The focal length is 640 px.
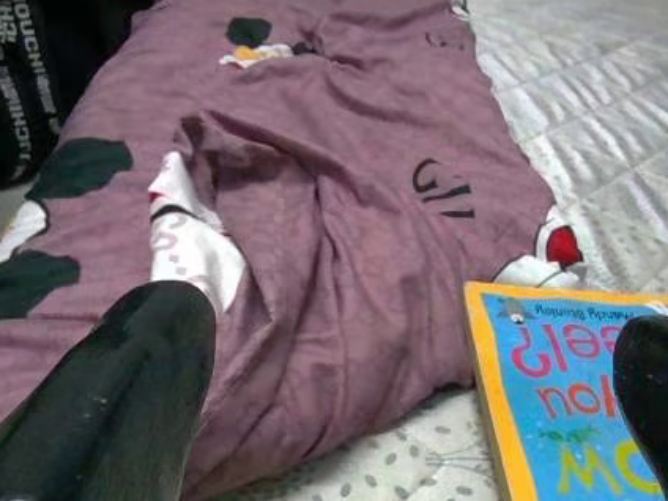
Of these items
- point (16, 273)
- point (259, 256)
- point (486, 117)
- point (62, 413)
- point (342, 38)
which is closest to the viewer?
point (62, 413)

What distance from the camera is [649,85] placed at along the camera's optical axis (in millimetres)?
782

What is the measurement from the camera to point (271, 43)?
759mm

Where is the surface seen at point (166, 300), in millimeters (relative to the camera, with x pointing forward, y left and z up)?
(92, 24, -7)

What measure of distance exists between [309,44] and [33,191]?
14.08 inches

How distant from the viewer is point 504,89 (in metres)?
0.744

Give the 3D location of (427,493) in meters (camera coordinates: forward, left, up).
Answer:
(0.308, -0.046, -0.120)

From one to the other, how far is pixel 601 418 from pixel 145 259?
0.289 metres

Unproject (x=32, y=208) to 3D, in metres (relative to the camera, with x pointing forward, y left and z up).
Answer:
(0.491, 0.223, 0.030)

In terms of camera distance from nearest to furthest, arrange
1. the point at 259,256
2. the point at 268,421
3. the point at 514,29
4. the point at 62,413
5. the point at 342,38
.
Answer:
the point at 62,413, the point at 268,421, the point at 259,256, the point at 342,38, the point at 514,29

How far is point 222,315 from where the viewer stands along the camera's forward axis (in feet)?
0.976

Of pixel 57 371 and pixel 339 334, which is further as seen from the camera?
pixel 339 334

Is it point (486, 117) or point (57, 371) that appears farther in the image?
point (486, 117)

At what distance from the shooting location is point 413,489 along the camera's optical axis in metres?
0.311

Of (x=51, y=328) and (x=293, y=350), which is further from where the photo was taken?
(x=51, y=328)

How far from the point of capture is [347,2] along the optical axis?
87.6 cm

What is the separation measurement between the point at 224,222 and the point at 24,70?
0.956 meters

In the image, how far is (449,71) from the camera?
2.206ft

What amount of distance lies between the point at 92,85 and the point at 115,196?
258 mm

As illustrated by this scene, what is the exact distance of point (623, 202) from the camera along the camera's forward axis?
0.553 metres

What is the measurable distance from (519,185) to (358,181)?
176 millimetres

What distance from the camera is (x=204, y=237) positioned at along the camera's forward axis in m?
0.338
